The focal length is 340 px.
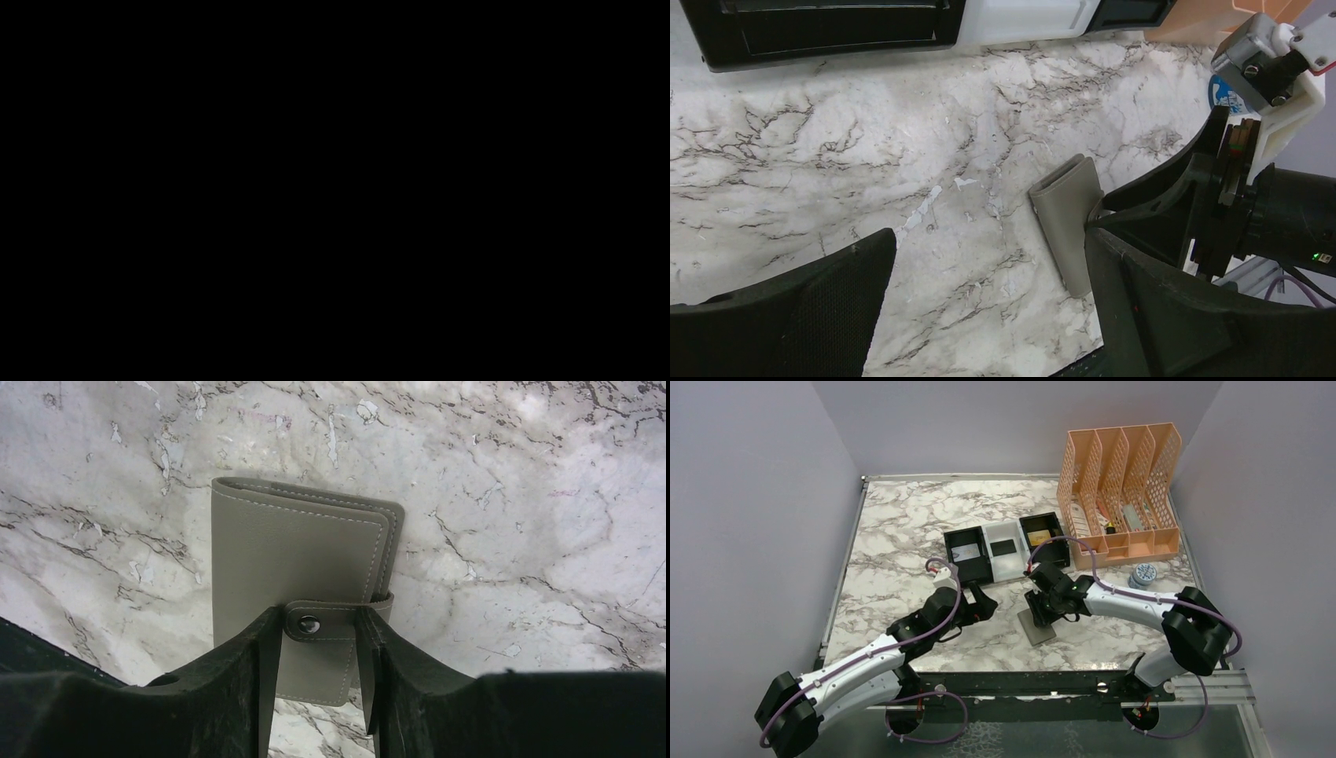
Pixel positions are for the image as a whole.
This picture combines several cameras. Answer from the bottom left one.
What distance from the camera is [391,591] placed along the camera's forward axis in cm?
16.1

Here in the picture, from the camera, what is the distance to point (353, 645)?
0.159 meters

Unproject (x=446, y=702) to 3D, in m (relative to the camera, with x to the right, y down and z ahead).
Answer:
(0.015, 0.017, 0.045)

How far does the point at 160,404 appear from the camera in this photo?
13.9 cm

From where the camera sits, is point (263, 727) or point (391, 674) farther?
point (263, 727)

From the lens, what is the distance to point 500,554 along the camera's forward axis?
0.479 ft

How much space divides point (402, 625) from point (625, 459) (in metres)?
0.110

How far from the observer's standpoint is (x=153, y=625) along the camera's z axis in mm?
194

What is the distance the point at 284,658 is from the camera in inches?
6.53

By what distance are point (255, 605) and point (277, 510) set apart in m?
0.047

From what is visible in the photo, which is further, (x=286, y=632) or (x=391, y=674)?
(x=286, y=632)

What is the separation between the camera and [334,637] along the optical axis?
0.153m

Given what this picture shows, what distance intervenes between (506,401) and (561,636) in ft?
0.357

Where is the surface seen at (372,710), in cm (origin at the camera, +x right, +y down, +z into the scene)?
(1.1, 4.3, 10.5)

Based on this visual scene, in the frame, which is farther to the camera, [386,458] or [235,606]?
[235,606]

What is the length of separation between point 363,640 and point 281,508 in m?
0.060

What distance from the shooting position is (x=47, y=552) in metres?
0.181
